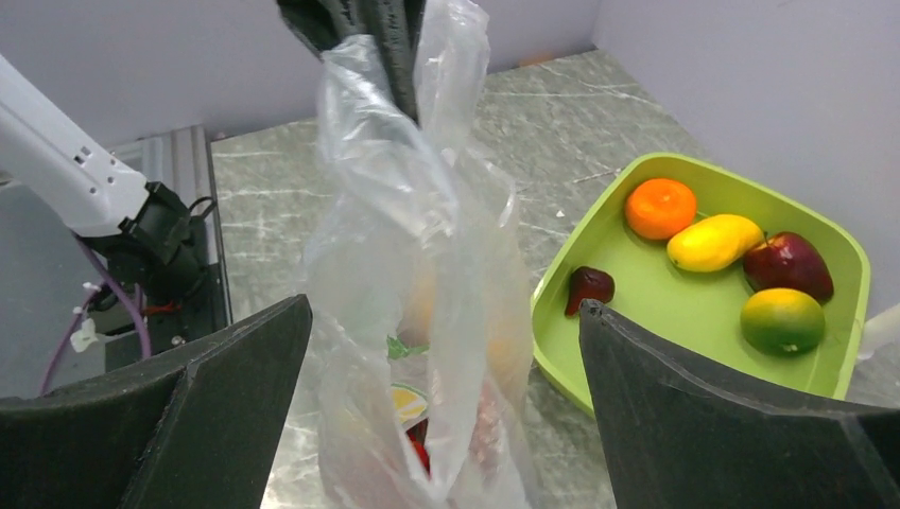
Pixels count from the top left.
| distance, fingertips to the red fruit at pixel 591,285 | 15.5 inches. |
